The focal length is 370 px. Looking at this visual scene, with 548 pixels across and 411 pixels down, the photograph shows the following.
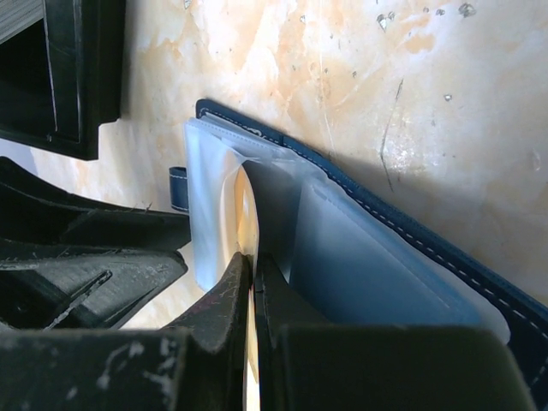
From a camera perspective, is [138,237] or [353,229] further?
[138,237]

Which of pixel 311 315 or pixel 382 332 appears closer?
pixel 382 332

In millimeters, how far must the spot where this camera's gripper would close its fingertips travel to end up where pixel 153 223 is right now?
79

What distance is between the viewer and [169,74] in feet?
0.62

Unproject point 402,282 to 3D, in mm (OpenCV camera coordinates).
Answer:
(36, 21, 104)

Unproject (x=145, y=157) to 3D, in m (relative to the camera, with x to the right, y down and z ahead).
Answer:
(-0.086, -0.032, 0.245)

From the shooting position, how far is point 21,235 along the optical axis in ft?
0.64

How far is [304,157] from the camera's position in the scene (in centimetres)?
12.8

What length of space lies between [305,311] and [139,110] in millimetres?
190

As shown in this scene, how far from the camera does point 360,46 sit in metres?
0.10

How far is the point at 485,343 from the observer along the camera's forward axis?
0.03m

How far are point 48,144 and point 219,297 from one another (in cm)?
20.0

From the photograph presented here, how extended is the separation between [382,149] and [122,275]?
133 millimetres

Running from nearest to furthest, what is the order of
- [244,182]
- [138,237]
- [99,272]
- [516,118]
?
1. [516,118]
2. [244,182]
3. [99,272]
4. [138,237]

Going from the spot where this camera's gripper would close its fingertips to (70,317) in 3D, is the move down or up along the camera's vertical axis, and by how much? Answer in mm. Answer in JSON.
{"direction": "down", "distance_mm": 35}

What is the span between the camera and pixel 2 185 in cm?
19.3

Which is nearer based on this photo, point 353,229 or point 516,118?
point 516,118

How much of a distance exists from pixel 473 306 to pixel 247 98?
0.10 meters

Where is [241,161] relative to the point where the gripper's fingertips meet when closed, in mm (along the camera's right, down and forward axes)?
(-5, -38, -9)

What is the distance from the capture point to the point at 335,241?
0.393 ft

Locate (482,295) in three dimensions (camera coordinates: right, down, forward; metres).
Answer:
(0.051, 0.022, 0.090)

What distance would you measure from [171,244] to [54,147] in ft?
0.35

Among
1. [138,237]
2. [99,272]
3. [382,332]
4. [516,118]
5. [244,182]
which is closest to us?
[382,332]

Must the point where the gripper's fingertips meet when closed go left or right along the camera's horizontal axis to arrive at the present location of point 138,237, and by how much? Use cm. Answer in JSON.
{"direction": "left", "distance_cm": 6.8}

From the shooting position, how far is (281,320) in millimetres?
81

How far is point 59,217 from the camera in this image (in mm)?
199
